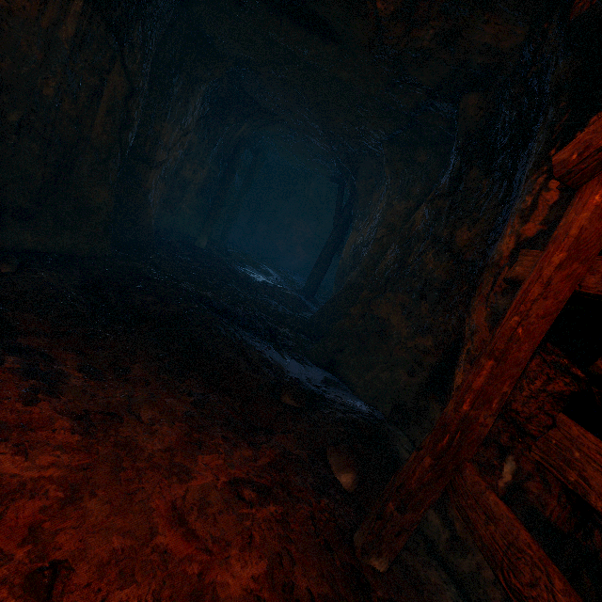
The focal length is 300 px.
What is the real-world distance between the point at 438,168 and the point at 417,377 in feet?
13.4

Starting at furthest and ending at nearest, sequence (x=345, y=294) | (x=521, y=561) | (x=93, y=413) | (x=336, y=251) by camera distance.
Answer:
(x=336, y=251) → (x=345, y=294) → (x=93, y=413) → (x=521, y=561)

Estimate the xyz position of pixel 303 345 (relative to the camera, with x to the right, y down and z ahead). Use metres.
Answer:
(0.04, 0.84, 5.65)

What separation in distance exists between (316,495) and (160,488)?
3.87 feet

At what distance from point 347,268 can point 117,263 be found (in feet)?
19.2

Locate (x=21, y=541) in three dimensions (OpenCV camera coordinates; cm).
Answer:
(-128, 110, 138)

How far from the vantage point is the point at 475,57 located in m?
3.59

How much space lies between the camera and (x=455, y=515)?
250 cm

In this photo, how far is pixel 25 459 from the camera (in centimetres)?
166

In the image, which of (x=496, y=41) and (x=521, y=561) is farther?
(x=496, y=41)

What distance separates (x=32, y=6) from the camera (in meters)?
3.00

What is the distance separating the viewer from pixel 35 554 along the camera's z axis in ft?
4.41

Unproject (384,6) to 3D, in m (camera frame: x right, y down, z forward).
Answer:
(0.93, -3.29, 3.36)

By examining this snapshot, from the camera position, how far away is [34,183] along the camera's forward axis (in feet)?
12.9

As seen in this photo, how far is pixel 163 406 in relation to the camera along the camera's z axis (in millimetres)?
2566

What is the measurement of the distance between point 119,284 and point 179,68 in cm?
454

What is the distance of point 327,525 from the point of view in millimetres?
2109

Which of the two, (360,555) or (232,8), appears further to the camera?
(232,8)

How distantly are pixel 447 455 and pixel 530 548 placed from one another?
519 mm

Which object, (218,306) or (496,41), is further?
(218,306)

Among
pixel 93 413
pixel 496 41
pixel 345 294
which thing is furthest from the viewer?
pixel 345 294

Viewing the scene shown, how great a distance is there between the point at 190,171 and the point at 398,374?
310 inches

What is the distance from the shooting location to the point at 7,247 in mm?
3850
